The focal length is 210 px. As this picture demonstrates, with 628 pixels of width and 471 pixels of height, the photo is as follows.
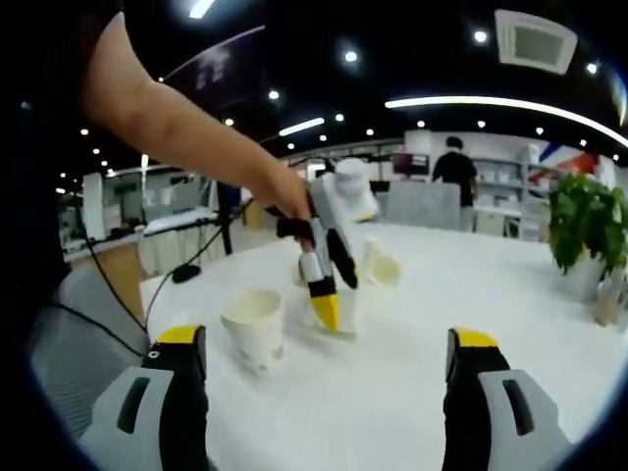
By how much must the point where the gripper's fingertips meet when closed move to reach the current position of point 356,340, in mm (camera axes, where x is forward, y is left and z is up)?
(147, -36, -93)

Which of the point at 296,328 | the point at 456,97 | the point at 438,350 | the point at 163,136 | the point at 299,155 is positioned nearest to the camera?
the point at 163,136

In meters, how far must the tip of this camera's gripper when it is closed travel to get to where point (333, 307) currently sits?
0.096

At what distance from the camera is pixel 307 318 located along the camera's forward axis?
12.55 inches

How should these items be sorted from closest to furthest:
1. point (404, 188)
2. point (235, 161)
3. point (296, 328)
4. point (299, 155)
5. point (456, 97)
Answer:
1. point (235, 161)
2. point (296, 328)
3. point (404, 188)
4. point (456, 97)
5. point (299, 155)

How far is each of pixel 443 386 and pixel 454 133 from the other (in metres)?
5.520

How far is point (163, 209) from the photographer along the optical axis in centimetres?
498.7

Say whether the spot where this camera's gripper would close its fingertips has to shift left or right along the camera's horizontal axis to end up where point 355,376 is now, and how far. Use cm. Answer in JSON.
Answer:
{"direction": "right", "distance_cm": 2.6}

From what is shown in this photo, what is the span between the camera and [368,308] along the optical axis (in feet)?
1.179

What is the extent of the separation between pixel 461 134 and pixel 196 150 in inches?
218.11

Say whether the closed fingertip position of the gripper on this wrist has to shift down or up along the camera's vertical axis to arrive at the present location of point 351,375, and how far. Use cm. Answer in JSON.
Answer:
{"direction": "down", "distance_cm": 10.9}

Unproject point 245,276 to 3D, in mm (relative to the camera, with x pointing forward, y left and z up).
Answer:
(518, 207, -98)

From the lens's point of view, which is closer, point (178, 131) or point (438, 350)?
point (178, 131)

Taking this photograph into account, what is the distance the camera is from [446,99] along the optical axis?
2.415 meters

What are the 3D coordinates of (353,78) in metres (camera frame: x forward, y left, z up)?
(2.644, -0.484, 2.643)

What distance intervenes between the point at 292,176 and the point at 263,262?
434 mm

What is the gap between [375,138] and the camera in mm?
5270

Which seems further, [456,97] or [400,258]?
[456,97]

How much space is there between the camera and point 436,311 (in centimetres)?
32.2

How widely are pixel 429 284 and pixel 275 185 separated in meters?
0.395

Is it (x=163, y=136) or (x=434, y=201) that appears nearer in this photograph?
(x=163, y=136)

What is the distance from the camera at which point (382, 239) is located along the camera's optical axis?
0.851 metres

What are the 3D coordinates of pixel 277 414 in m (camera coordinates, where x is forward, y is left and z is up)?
(0.153, 0.048, -0.181)

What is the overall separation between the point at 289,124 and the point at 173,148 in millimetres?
5421

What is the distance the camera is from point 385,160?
5.523 metres

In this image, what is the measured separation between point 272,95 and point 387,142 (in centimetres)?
358.6

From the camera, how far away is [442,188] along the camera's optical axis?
1.024 metres
